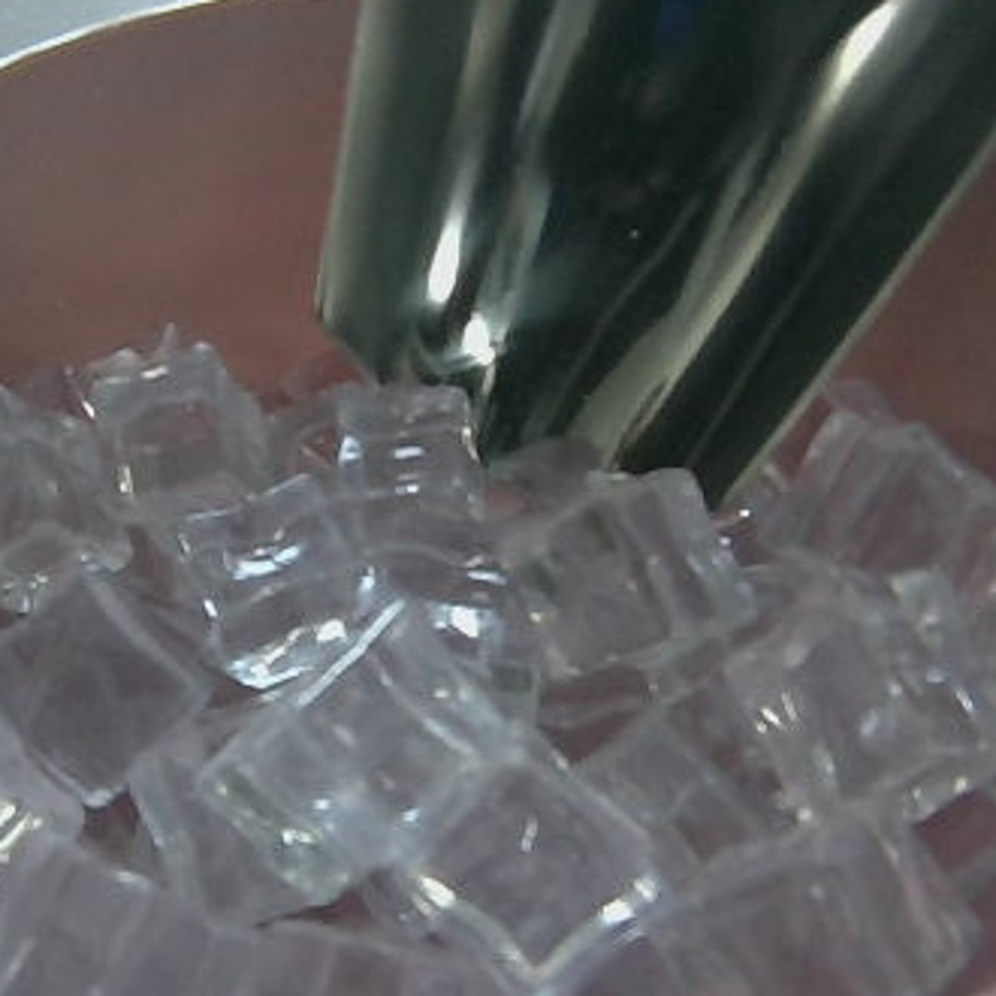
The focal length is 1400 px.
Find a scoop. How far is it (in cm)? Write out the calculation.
Location: (680, 70)
Endpoints: (350, 69), (977, 163)
Apparent span = sqrt((977 - 350)^2 + (163 - 69)^2) = 634 px
Real span: about 8.8 cm
Distance = focal length * real span / apparent span = 1400 * 8.8 / 634 = 19.4 cm
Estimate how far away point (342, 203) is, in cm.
22.3
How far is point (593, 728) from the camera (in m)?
0.18
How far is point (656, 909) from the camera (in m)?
0.15
